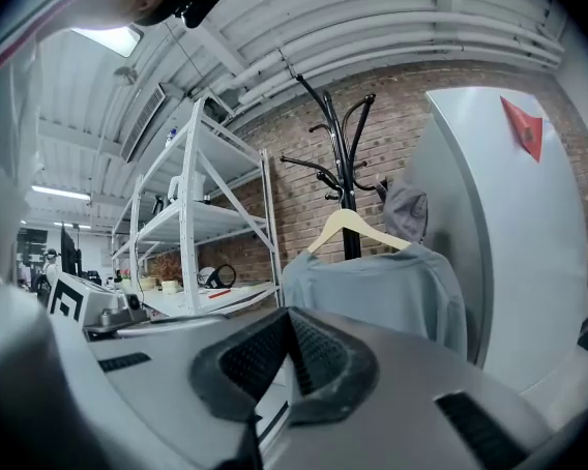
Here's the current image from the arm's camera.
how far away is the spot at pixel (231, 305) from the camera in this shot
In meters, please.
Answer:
Approx. 0.628 meters
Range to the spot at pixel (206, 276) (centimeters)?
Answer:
Approx. 107.4 centimeters
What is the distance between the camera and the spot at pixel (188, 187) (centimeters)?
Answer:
Approx. 51.1 centimeters
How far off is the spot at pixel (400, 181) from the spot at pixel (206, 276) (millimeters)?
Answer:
Approx. 1271 millimeters
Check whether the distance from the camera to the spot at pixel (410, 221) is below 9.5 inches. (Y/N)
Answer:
N
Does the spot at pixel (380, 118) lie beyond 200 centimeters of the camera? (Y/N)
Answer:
N
